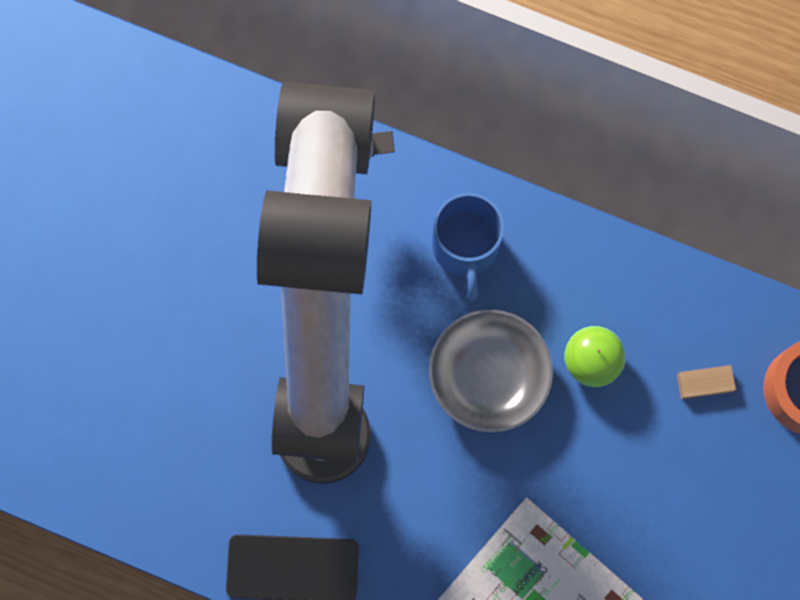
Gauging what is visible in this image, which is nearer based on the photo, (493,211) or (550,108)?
(493,211)

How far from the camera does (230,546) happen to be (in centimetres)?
175.1

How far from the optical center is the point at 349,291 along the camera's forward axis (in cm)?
132.0

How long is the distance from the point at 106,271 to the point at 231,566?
0.360 metres

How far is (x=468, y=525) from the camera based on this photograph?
5.796ft

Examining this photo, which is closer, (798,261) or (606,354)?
(606,354)

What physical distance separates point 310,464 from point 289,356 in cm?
29.3

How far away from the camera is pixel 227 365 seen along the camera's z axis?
180.0 cm

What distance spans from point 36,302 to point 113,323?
0.090m

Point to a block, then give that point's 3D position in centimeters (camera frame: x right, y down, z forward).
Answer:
(706, 382), at (33.8, 9.1, 178.5)

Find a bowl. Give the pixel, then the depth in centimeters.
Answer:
(490, 370), 179.8 centimeters

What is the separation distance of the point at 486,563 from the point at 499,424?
0.151 m

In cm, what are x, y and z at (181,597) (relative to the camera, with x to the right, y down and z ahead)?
(-32.1, 43.7, 237.9)

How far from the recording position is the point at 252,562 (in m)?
1.748

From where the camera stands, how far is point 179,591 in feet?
7.811

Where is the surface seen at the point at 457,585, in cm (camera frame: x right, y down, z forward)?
(6.2, 30.8, 174.4)

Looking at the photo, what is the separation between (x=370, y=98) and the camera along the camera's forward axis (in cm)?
148.9

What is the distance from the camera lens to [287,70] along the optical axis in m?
2.210

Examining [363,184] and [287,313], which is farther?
[363,184]
